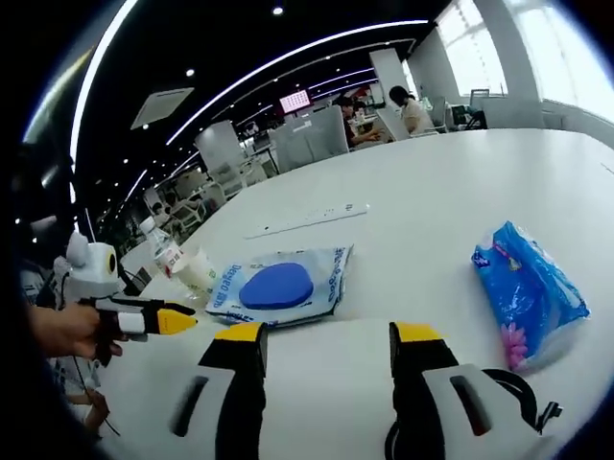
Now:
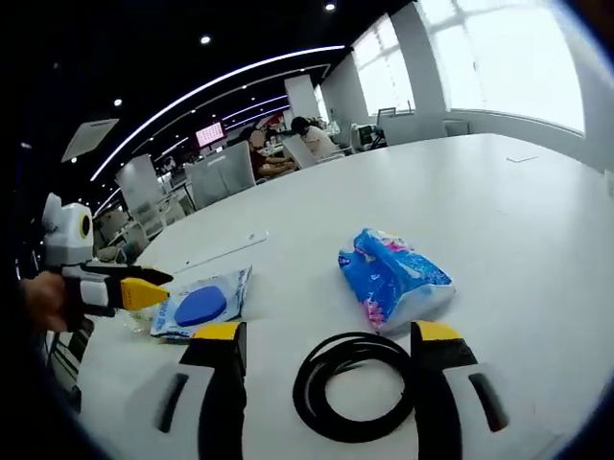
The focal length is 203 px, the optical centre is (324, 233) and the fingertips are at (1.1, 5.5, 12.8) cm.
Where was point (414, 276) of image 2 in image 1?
[574, 304]
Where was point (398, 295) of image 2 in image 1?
[550, 326]
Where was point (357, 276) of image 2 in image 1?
[496, 285]
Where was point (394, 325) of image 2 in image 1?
[535, 363]
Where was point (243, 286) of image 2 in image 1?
[341, 272]
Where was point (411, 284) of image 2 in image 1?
[568, 313]
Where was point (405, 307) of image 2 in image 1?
[553, 342]
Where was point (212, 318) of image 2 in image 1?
[290, 306]
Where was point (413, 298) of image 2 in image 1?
[565, 332]
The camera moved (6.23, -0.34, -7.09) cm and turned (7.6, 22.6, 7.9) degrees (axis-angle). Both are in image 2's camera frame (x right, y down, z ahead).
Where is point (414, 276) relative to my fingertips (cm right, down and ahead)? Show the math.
In image 1: (574, 304)
Lens distortion: too large to triangulate
Estimated depth: about 17.7 cm
Right of the camera: about 8.7 cm
Down from the camera: about 4.1 cm
From the fingertips = (right, down, depth) - fingertips = (8.7, 4.1, 17.7) - (1.1, 5.5, 12.8) = (7.6, -1.4, 4.9) cm
Is that point where the fingertips would close? no
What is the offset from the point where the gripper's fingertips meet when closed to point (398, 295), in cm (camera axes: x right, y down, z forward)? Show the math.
In image 1: (550, 326)
Lens distortion: too large to triangulate
Estimated depth: about 17.9 cm
Right of the camera: about 7.1 cm
Down from the camera: about 5.9 cm
From the fingertips = (right, down, depth) - fingertips = (7.1, 5.9, 17.9) - (1.1, 5.5, 12.8) = (6.0, 0.4, 5.1) cm
Is that point where the fingertips would close? no
